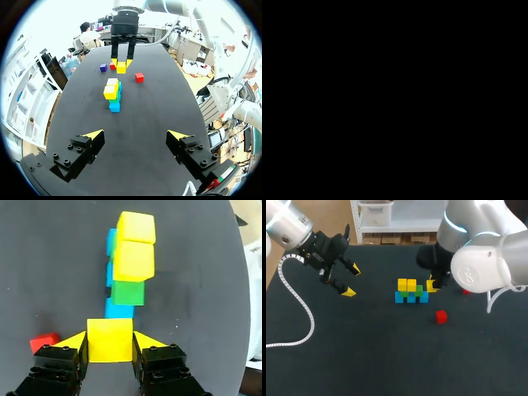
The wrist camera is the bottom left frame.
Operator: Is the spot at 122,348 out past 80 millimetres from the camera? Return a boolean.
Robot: true
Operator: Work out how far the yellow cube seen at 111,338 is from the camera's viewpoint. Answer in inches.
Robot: Approximately 4.4 inches.
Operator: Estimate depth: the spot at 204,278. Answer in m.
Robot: Roughly 0.246 metres.
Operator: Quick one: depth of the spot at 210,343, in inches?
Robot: Looks like 9.6 inches.
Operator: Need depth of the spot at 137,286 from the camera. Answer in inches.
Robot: 6.1 inches from the camera.
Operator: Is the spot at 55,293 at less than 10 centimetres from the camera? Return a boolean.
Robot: false
